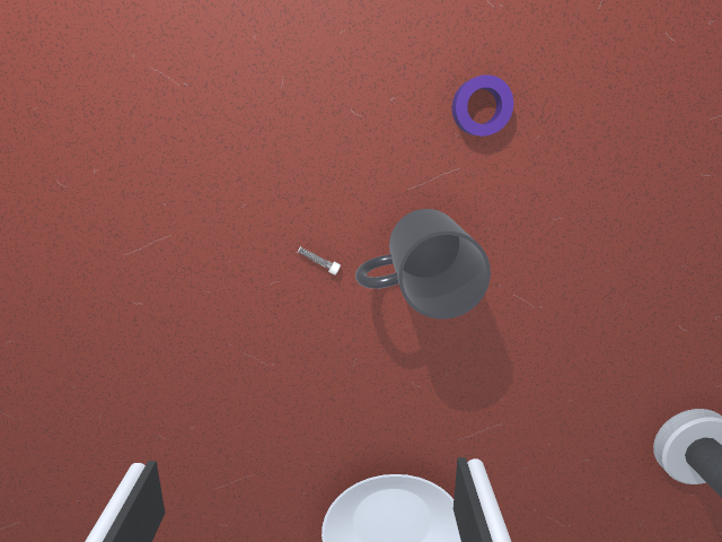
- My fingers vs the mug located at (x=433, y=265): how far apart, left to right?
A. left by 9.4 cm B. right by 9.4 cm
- B
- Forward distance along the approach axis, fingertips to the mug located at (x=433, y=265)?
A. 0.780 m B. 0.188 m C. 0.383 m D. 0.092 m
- C
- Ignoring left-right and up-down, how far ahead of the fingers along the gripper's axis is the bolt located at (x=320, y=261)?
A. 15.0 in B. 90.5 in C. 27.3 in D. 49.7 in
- A
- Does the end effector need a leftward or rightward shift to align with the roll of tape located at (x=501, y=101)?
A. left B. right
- B
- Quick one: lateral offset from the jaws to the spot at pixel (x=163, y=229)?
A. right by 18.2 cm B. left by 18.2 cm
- B
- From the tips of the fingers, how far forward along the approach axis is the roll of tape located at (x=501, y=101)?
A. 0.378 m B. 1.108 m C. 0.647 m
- A
